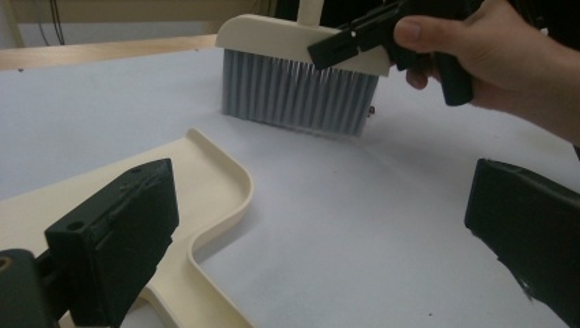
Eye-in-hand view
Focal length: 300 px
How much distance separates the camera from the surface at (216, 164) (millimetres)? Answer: 237
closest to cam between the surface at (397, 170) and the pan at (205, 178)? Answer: pan at (205, 178)
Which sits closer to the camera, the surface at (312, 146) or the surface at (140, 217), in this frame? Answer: surface at (140, 217)
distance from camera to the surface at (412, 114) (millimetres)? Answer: 416
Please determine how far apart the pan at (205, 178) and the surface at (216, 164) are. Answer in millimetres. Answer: 14
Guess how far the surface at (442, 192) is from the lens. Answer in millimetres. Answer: 289
